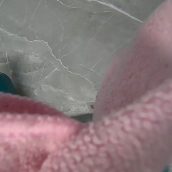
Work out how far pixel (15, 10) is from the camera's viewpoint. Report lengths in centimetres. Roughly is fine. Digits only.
37

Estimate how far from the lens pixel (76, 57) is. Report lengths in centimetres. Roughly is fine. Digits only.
31

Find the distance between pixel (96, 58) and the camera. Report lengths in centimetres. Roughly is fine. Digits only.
30

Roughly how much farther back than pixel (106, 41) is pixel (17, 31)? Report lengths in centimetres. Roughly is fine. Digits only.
7

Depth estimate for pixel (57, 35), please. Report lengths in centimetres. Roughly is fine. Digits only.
33

